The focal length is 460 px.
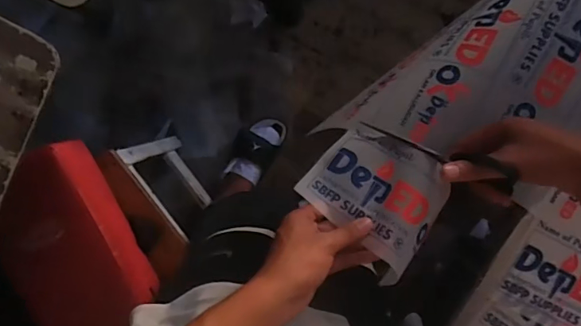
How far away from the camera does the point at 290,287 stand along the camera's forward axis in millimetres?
413

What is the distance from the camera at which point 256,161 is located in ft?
4.169

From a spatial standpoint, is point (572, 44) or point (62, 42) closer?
point (572, 44)

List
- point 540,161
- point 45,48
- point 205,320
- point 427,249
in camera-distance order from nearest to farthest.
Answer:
1. point 205,320
2. point 540,161
3. point 45,48
4. point 427,249

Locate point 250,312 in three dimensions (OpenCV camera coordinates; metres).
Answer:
(-0.035, 0.129, 0.397)

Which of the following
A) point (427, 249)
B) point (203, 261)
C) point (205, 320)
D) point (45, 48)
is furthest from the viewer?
point (427, 249)

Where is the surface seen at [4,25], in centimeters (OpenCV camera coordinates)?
(-34.0, -16.3, 56.0)

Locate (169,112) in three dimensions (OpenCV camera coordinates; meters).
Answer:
(-0.359, -0.150, 1.393)

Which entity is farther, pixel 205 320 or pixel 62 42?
pixel 62 42

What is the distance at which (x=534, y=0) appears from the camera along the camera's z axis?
50.4 cm

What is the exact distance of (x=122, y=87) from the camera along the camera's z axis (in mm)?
1360

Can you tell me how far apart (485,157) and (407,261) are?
13.3cm

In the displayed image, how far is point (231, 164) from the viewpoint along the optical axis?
1281 millimetres

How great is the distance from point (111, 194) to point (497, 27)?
70.0cm

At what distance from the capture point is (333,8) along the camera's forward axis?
1.290m

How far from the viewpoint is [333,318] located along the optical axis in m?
0.576

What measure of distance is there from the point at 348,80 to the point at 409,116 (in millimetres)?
822

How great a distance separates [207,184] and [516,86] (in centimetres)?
97.2

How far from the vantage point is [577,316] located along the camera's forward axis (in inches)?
21.68

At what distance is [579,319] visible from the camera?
0.551 meters

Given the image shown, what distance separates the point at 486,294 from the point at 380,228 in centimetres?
18.8

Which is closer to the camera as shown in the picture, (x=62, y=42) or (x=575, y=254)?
(x=575, y=254)

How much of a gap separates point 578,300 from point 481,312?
11.4 centimetres
